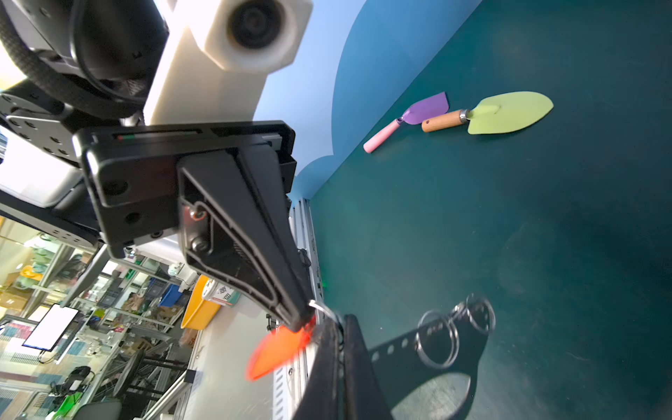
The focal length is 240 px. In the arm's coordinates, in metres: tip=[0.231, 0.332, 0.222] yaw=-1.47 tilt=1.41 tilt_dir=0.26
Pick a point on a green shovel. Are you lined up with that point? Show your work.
Green shovel: pixel (509, 111)
Going straight down, the gripper lands at: (513, 408)
Gap right in the picture ≈ 0.157 m
Gap up in the picture ≈ 0.283 m
Picture right, in the arm's axes = (cos(yaw), sin(yaw)) = (cos(-1.47), sin(-1.47)) = (0.101, -0.995)
Picture up, in the arm's axes = (-sin(yaw), cos(yaw)) = (0.995, 0.101)
Move = gap right × picture right + gap up × picture up = 0.157 × (0.101, -0.995) + 0.283 × (0.995, 0.101) = (0.297, -0.128) m
Goal = tip + move = (0.231, 0.332) + (0.297, -0.128) = (0.528, 0.204) m
Distance to move = √(0.297² + (-0.128)²) = 0.323 m
Lined up (within 0.02 m)? 0.323 ≥ 0.02, so no
